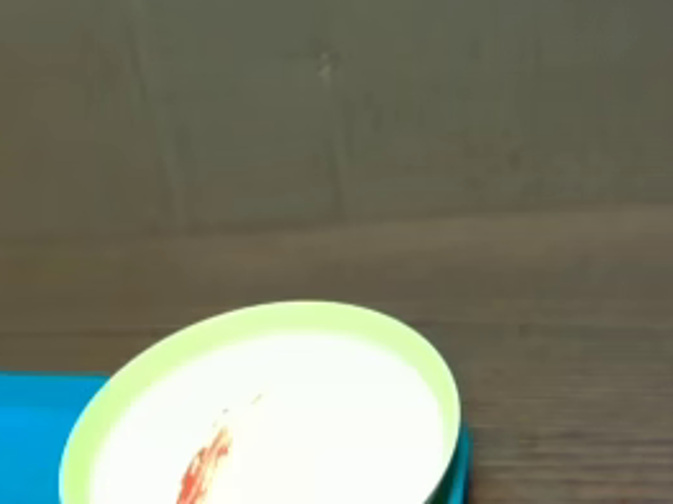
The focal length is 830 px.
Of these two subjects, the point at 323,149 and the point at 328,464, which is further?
the point at 323,149

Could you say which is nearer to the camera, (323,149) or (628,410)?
(628,410)

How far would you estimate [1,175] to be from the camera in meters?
0.729

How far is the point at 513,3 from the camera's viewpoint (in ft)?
1.882

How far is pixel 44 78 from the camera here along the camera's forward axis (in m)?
0.677

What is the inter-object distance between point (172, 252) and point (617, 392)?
369 mm

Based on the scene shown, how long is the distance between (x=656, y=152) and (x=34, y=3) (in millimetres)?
483

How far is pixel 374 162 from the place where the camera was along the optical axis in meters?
0.644

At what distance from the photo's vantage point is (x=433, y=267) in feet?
1.877

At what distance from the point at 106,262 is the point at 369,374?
1.054 ft

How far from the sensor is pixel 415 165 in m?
0.638

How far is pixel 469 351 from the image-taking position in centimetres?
47.0

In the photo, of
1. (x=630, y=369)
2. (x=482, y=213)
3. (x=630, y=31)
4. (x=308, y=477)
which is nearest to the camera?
(x=308, y=477)

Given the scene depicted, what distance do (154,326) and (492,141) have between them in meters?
0.275

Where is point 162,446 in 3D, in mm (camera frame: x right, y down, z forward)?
(-87, 97, 405)

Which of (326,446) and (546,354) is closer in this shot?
(326,446)

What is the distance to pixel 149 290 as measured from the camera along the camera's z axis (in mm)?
606

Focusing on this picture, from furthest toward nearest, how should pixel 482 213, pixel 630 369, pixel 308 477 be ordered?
pixel 482 213 → pixel 630 369 → pixel 308 477

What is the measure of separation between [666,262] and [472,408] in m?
0.183

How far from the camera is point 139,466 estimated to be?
396 mm

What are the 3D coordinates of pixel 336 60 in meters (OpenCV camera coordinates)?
(-0.002, -0.141, 0.617)

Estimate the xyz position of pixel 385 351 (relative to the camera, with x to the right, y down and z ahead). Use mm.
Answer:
(23, 50, 427)

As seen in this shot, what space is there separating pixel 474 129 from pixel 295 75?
5.42 inches
